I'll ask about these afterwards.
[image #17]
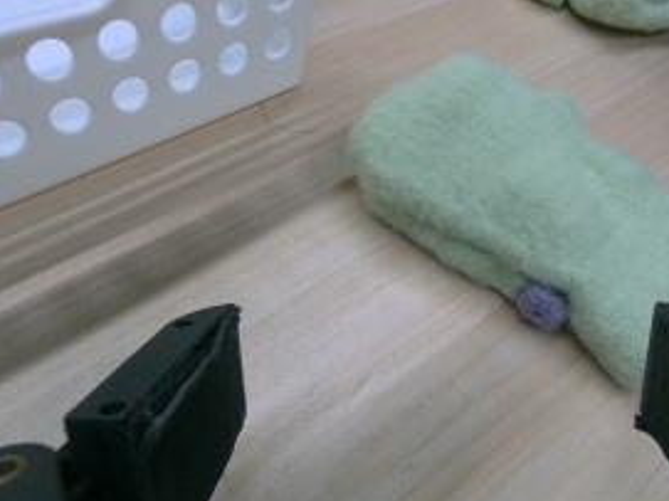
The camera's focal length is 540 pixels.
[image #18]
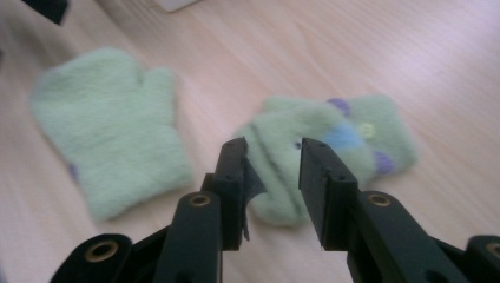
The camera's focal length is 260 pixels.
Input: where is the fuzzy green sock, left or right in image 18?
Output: Left
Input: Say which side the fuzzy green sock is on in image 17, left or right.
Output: Right
